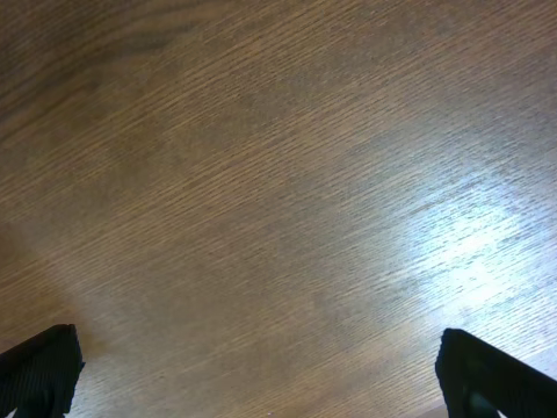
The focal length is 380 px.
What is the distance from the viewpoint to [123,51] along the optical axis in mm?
198

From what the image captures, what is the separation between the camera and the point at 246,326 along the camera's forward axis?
9.68 inches

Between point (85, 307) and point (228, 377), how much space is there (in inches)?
4.17

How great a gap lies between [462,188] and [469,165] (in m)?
0.014

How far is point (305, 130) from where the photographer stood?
8.52 inches

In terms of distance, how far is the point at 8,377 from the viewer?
66 mm

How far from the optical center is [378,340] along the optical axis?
0.255 m

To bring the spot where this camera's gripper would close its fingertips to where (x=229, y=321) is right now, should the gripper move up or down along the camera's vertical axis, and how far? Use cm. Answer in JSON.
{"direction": "down", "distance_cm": 3.8}

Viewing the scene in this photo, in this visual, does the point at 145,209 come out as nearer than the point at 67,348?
No

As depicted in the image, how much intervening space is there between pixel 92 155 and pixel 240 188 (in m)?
0.088

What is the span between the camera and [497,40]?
8.31 inches

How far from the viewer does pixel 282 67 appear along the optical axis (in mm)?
207

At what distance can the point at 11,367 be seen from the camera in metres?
0.068

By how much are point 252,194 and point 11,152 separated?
14.2 centimetres

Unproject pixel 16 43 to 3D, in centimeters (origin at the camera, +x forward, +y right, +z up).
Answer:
(19.3, -14.1, 8.9)

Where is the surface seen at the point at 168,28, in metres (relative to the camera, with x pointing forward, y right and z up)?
(0.197, -0.059, 0.097)

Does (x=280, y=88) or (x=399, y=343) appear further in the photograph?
(x=399, y=343)

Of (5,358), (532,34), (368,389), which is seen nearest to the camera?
(5,358)

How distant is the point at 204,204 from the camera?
8.79 inches

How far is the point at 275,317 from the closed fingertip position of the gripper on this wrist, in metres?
0.155

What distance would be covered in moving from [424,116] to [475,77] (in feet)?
0.112

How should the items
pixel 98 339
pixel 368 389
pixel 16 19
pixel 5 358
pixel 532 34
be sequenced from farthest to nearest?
pixel 368 389, pixel 98 339, pixel 532 34, pixel 16 19, pixel 5 358

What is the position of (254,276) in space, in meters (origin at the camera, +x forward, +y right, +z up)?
(0.237, -0.015, -0.043)

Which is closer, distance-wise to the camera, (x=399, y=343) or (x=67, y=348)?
(x=67, y=348)

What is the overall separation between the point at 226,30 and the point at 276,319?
0.578 ft

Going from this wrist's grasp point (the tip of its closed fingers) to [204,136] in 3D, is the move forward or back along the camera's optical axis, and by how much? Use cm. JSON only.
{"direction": "forward", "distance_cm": 11.8}

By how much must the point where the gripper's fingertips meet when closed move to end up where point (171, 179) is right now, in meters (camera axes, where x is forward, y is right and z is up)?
(0.123, -0.057, 0.052)
